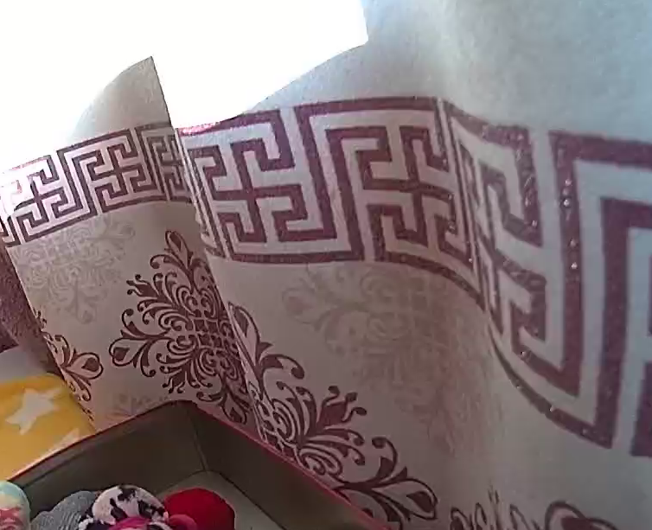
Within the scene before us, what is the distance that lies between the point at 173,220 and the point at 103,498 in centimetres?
17.1

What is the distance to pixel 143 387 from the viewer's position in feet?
1.172

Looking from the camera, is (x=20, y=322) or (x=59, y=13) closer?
(x=59, y=13)

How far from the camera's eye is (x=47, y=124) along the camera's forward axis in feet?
0.947

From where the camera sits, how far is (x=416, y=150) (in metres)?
0.138

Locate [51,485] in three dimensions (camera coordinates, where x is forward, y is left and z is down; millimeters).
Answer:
(248, 153, 118)

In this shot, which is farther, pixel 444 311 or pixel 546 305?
pixel 444 311

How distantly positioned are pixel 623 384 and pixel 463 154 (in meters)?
0.056

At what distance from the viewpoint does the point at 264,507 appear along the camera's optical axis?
262mm

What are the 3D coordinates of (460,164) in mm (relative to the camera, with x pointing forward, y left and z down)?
(114, -30, -23)

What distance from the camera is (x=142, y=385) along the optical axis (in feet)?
1.166

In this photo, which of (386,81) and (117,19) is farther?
(117,19)

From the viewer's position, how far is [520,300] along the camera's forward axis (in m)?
0.087

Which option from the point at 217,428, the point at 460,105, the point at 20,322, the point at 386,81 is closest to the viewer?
the point at 460,105

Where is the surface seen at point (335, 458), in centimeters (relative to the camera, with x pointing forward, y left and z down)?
(19.9, -0.4, 7.5)

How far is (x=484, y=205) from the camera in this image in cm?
9.5

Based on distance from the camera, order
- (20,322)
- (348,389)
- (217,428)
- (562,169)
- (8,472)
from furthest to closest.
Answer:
(20,322), (8,472), (217,428), (348,389), (562,169)

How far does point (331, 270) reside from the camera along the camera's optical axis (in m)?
0.168

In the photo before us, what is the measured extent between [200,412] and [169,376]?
0.099 m

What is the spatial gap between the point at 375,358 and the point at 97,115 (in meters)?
0.235

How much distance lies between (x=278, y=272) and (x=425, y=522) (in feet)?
0.377

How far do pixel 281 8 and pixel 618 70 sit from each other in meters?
0.112

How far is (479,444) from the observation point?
14.4cm
